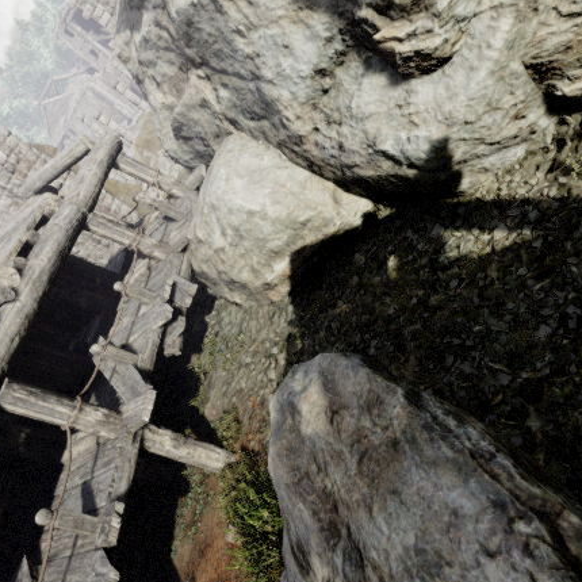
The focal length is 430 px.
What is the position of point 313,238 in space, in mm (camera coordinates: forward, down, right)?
(7593, -910, 368)

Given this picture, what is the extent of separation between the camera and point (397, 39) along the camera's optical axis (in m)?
5.16

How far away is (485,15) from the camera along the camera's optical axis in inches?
189

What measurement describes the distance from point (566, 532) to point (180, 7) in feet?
28.3

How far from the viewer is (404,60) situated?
527 cm

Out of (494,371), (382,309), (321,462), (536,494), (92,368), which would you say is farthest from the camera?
(92,368)

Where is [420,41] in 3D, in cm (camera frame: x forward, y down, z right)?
(505, -287, 147)

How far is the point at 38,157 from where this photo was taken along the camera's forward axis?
48.6ft

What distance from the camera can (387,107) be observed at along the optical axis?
584cm

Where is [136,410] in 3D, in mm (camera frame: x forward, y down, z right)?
(6483, 1824, -2375)

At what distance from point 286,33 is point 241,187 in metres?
2.59

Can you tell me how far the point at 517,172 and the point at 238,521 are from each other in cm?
641

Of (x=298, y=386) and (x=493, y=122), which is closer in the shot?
(x=298, y=386)

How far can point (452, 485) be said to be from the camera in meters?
2.08

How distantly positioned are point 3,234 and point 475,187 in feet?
29.9

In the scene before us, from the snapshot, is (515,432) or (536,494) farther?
(515,432)

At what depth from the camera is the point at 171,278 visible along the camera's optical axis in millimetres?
9088

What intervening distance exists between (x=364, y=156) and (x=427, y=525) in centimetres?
532

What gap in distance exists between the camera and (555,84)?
16.9 feet

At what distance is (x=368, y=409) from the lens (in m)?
2.72

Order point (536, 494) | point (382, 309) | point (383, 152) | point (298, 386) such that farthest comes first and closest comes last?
1. point (382, 309)
2. point (383, 152)
3. point (298, 386)
4. point (536, 494)

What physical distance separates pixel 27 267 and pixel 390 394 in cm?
703

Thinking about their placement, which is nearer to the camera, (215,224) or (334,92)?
(334,92)
